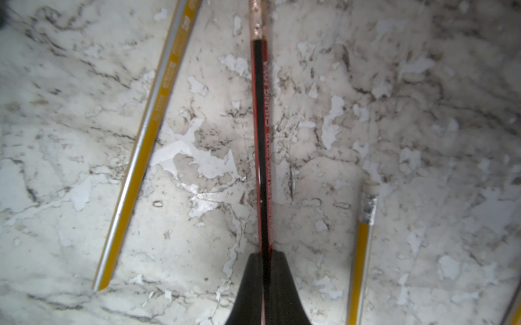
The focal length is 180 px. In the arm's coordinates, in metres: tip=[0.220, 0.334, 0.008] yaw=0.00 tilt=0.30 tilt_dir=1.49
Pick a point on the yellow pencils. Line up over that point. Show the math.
Yellow pencils: pixel (140, 169)
Spot straight below the gripper: (262, 259)
Error right in the image ~ -0.059 m
Error up in the image ~ 0.047 m
Image right, in the arm's axes = (cos(yaw), sin(yaw)) = (cos(0.00), sin(0.00)) = (1.000, 0.000)
Image up, in the arm's axes = (-sin(yaw), cos(yaw)) = (0.000, 1.000)
Move = error right * image right + error up * image up = -0.059 * (1.000, 0.000) + 0.047 * (0.000, 1.000) = (-0.059, 0.047) m
Goal = tip + move = (0.220, 0.334) + (-0.059, 0.047) = (0.161, 0.381) m
Distance to move = sqrt((-0.059)**2 + 0.047**2) = 0.075 m
Lined up to begin with (within 0.02 m)? 0.075 >= 0.02, so no
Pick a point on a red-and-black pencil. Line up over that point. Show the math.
Red-and-black pencil: pixel (261, 141)
Spot straight below the gripper: (262, 259)
Error right in the image ~ -0.001 m
Error up in the image ~ 0.060 m
Image right, in the arm's axes = (cos(yaw), sin(yaw)) = (cos(0.00), sin(0.00)) = (1.000, 0.000)
Image up, in the arm's axes = (-sin(yaw), cos(yaw)) = (0.000, 1.000)
Move = error right * image right + error up * image up = -0.001 * (1.000, 0.000) + 0.060 * (0.000, 1.000) = (-0.001, 0.060) m
Goal = tip + move = (0.220, 0.334) + (-0.001, 0.060) = (0.219, 0.394) m
Distance to move = sqrt((-0.001)**2 + 0.060**2) = 0.060 m
Lined up to begin with (within 0.02 m)? 0.060 >= 0.02, so no
